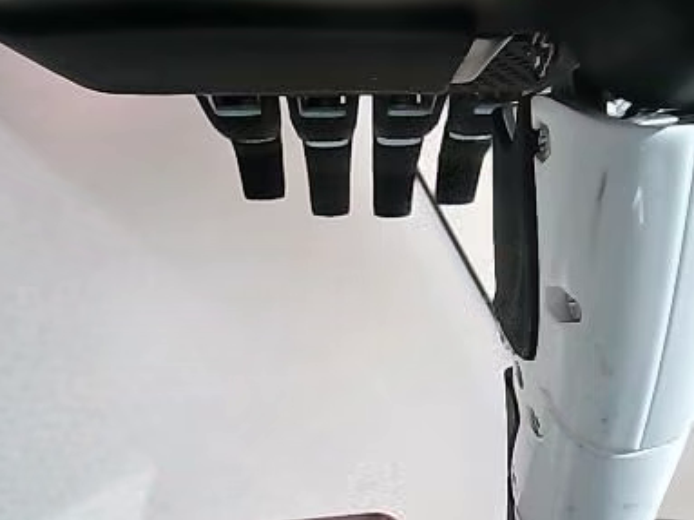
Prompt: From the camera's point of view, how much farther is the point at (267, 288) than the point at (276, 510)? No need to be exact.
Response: 17 cm

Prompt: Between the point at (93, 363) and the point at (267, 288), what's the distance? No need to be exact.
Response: 36 cm

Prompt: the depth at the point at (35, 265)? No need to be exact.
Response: 69 cm

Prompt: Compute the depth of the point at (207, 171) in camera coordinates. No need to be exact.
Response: 100 cm

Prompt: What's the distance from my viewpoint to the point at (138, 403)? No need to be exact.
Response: 73 cm

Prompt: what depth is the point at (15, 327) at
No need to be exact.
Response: 65 cm

